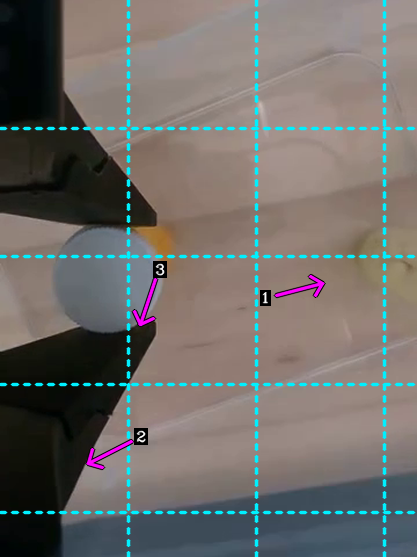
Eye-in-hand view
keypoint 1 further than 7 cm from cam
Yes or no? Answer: yes
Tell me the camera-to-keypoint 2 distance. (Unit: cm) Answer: 17.7
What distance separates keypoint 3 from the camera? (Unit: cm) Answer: 10.2
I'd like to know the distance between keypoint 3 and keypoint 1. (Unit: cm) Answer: 8.5
